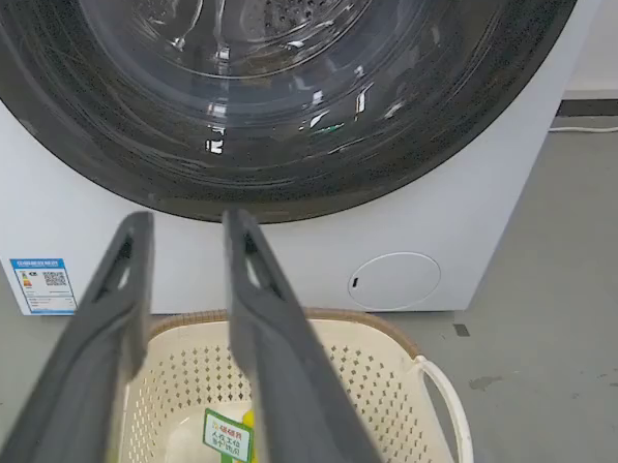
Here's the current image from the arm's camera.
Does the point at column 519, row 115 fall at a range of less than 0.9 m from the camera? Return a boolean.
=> true
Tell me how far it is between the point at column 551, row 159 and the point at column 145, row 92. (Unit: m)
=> The Euclidean distance from the point at column 551, row 159 to the point at column 145, row 92 measures 0.893 m.
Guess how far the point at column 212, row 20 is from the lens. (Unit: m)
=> Relative to the camera, the point at column 212, row 20 sits at a depth of 0.454 m.
